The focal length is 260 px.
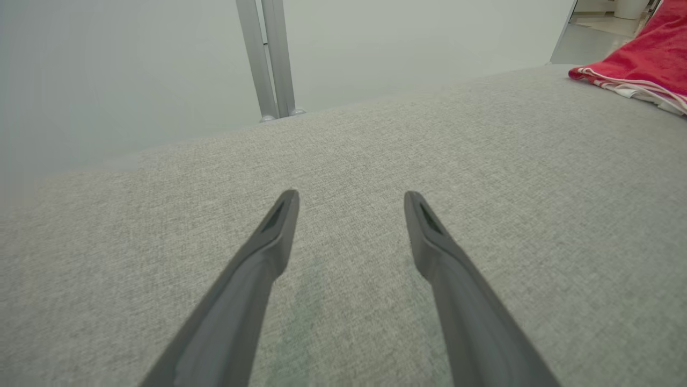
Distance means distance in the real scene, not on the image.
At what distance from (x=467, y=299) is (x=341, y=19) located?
581 millimetres

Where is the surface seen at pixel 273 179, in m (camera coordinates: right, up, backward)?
(-0.048, 0.004, -0.182)

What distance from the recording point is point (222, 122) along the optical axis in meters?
0.523

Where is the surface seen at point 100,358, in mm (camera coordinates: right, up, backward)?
(-95, -68, -97)

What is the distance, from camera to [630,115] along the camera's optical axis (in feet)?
0.869

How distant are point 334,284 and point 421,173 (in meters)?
0.101

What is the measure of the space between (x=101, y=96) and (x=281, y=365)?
0.529 meters

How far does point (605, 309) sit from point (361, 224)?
117 mm

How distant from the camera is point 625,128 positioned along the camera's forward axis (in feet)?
0.791

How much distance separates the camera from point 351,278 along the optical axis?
123 mm

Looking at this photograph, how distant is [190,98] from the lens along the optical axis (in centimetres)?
47.3

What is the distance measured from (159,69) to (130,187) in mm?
351

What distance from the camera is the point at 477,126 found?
0.237 m

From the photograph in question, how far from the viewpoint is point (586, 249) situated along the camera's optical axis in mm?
133

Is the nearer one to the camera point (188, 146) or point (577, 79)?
point (188, 146)

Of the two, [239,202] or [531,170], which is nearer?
[239,202]

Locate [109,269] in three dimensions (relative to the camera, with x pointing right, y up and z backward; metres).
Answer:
(-0.118, -0.043, -0.128)

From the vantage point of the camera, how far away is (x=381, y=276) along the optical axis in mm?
123

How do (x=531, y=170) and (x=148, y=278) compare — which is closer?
(x=148, y=278)

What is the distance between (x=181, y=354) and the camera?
5.1cm

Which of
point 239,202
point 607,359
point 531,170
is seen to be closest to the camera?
point 607,359

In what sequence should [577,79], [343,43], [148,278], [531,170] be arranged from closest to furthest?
1. [148,278]
2. [531,170]
3. [577,79]
4. [343,43]

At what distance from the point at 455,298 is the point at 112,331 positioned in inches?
5.32
